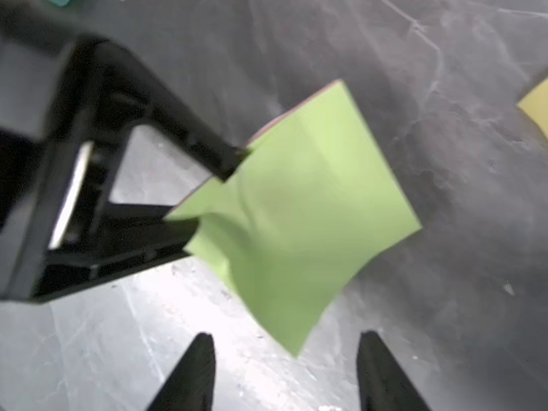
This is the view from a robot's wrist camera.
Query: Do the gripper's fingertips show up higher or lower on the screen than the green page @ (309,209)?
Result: lower
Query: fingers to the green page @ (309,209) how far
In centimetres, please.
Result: 4.9 centimetres
